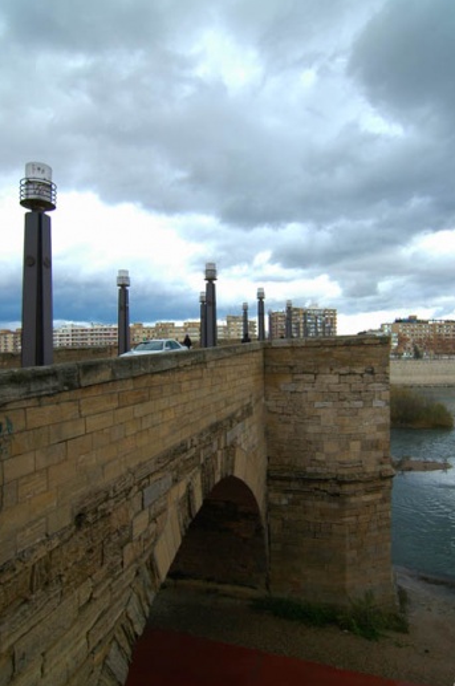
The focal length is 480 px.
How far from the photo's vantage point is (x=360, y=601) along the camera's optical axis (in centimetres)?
1058

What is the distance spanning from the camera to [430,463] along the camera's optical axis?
86.3 feet

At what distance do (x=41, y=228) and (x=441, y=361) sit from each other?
75992 mm

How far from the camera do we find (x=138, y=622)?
4116mm

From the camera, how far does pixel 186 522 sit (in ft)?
18.2

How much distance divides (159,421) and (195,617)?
7988 mm

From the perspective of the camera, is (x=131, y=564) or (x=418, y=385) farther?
(x=418, y=385)

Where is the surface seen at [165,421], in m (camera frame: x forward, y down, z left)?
(4.92, 0.81, 0.64)

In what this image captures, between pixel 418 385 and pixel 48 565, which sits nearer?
pixel 48 565

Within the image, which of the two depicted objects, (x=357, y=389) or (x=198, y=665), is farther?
(x=357, y=389)

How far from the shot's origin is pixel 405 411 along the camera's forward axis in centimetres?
3798

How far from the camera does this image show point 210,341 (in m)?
12.1

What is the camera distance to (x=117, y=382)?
12.9 feet

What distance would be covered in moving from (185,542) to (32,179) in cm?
1004

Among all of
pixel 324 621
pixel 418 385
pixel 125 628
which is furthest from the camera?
pixel 418 385

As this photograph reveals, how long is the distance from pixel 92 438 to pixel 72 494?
42 cm

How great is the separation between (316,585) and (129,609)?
797 centimetres

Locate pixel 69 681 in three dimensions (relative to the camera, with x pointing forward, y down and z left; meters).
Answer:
(3.16, 2.24, 1.05)

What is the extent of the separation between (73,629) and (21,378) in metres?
1.82

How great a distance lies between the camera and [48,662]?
9.59 feet

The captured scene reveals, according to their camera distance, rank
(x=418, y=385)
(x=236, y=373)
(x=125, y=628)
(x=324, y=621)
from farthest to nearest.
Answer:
(x=418, y=385), (x=324, y=621), (x=236, y=373), (x=125, y=628)

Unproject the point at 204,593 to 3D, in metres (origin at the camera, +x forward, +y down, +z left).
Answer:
(11.44, 6.04, 0.54)

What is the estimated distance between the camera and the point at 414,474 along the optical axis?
24.6 meters
